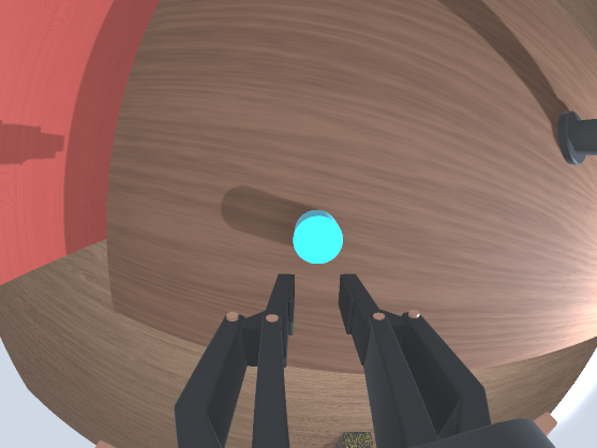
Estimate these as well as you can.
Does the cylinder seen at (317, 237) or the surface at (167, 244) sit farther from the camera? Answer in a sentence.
Between the cylinder seen at (317, 237) and the surface at (167, 244), the greater distance from the camera belongs to the surface at (167, 244).
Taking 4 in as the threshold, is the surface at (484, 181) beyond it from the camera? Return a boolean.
True
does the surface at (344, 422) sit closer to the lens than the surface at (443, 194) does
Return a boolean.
False
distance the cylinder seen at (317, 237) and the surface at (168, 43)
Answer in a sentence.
The vector from the cylinder seen at (317, 237) to the surface at (168, 43) has a length of 11.2 in.
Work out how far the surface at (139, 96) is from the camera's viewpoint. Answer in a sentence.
From the viewpoint of this photo, the surface at (139, 96) is 8.8 in away.
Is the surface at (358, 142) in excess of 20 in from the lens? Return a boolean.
False
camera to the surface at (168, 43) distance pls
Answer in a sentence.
In camera coordinates, the surface at (168, 43) has a depth of 8.2 in.
